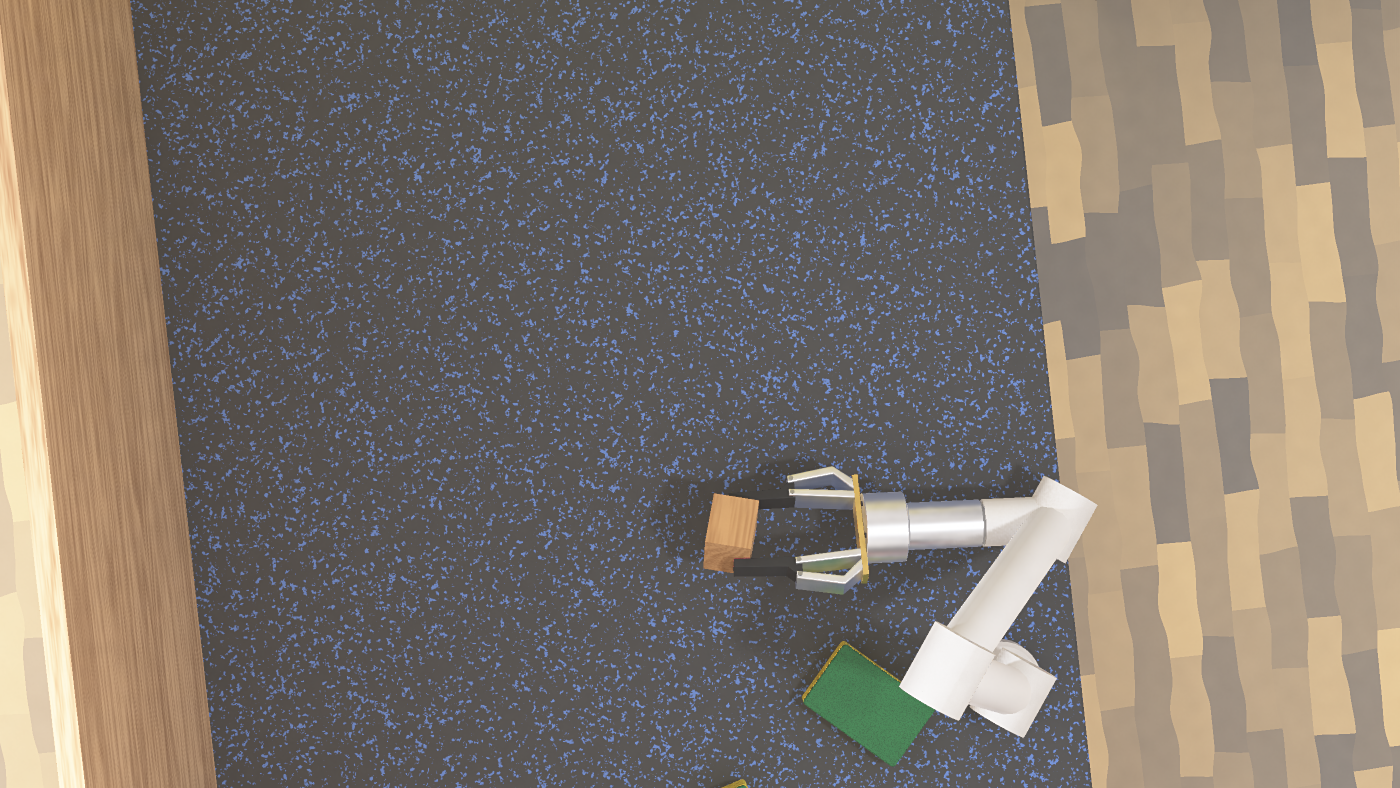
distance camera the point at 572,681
2.37 meters.
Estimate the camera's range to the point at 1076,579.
2.99 meters.
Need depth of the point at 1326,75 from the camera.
2.99 meters.
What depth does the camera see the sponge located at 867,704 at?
2.34 meters.
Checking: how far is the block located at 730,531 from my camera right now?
2.26 meters.
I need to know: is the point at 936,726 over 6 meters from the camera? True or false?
False.
